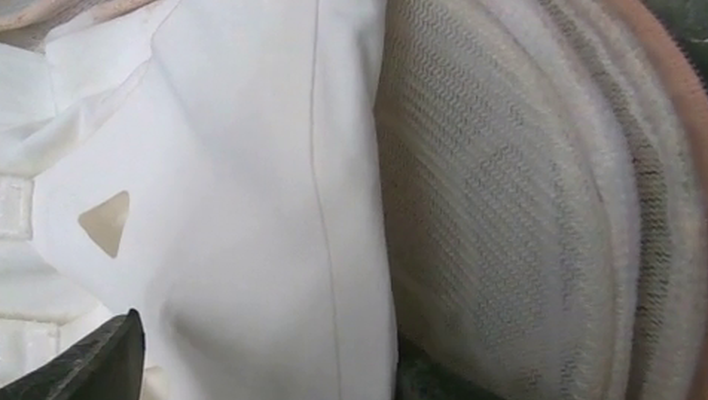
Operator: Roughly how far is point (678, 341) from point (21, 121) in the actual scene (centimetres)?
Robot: The distance is about 18.2 cm.
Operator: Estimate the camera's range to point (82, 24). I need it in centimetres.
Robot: I'd estimate 18.7 cm.
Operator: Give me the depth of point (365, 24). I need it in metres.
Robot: About 0.110 m from the camera.
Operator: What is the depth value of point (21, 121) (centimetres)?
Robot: About 19.1 cm from the camera.
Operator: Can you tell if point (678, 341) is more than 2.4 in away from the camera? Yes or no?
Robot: Yes.
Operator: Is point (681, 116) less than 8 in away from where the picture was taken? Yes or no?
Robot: Yes.
